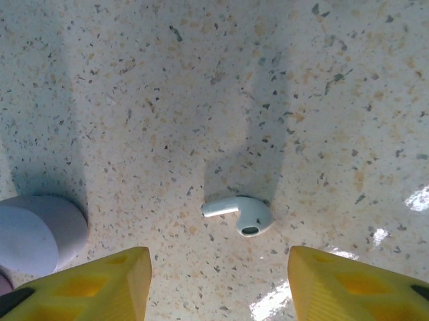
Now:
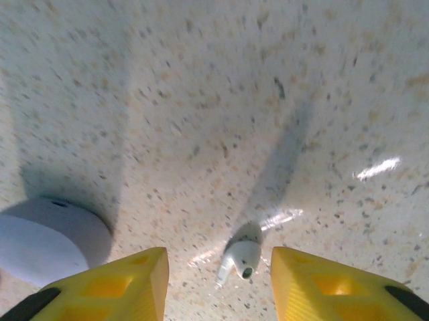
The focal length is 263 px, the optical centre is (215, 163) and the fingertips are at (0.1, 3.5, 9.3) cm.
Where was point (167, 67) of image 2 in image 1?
[91, 47]
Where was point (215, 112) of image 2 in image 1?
[134, 73]
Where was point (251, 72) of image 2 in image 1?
[151, 28]
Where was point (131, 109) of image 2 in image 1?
[75, 93]
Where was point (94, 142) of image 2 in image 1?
[56, 132]
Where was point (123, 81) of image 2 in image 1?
[65, 71]
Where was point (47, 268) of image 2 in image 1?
[28, 252]
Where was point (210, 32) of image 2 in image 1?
[113, 8]
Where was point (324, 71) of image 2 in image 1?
[205, 5]
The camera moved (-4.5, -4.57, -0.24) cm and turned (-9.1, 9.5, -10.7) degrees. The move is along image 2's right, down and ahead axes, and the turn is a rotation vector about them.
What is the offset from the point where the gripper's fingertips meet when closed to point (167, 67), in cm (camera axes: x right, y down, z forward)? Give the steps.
In image 1: (91, 47)
Lens distortion: small
Without the rotation = (91, 47) rotated by (9.1, -9.5, 10.7) degrees = (50, -53)
Disparity in y = -53 − 67 = -120 px
Pixels from centre = -53 − 163 = -216 px
Depth = (focal length × move down − pixels from centre × move ahead) ÷ disparity = (263 × (-4.57) − (-216) × (-0.24)) ÷ (-120) = (-1201.91 − 51.84) ÷ (-120) = -1253.75 ÷ (-120) = 10.4 cm
Right of the camera = (x − centre x) × depth ÷ focal length = (167 − 215) × 10.4 ÷ 263 = -1.9 cm
Down from the camera = (y − centre y) × depth ÷ focal length = (67 − 163) × 10.4 ÷ 263 = -3.8 cm
Offset = (right, down, depth) − fingertips = (-1.9, -3.8, 10.4) − (0.1, 3.5, 9.3) = (-2.0, -7.3, 1.1) cm
Between the fingers? no
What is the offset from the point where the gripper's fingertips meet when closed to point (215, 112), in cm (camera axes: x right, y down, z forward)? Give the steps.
In image 1: (134, 73)
Lens distortion: small
Without the rotation = (134, 73) rotated by (9.1, -9.5, 10.7) degrees = (100, -5)
Disparity in y = -5 − 112 = -117 px
Pixels from centre = -5 − 163 = -168 px
Depth = (focal length × move down − pixels from centre × move ahead) ÷ disparity = (263 × (-4.57) − (-168) × (-0.24)) ÷ (-117) = (-1201.91 − 40.32) ÷ (-117) = -1242.23 ÷ (-117) = 10.6 cm
Right of the camera = (x − centre x) × depth ÷ focal length = (215 − 215) × 10.6 ÷ 263 = 0.0 cm
Down from the camera = (y − centre y) × depth ÷ focal length = (112 − 163) × 10.6 ÷ 263 = -2.1 cm
Offset = (right, down, depth) − fingertips = (0.0, -2.1, 10.6) − (0.1, 3.5, 9.3) = (-0.1, -5.6, 1.3) cm
Between the fingers? no
